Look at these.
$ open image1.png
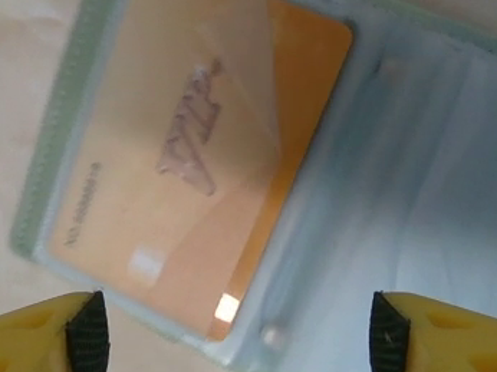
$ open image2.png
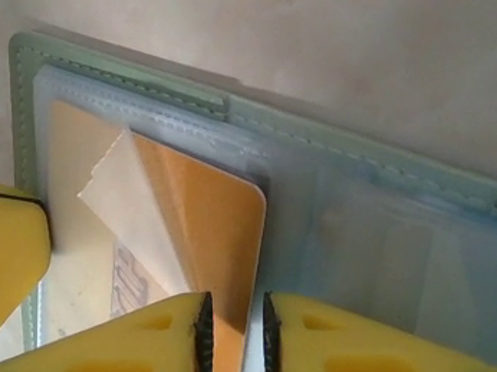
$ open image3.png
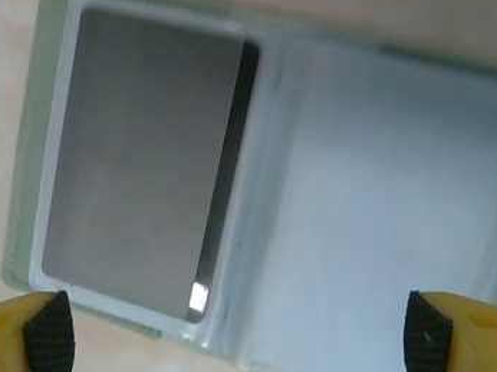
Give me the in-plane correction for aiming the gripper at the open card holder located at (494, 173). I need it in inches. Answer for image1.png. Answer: Go 2.2 inches right and 0.2 inches up.
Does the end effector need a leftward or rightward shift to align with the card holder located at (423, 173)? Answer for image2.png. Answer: Right, as far as I can tell.
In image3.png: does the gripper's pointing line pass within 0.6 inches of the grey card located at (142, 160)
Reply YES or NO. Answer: NO
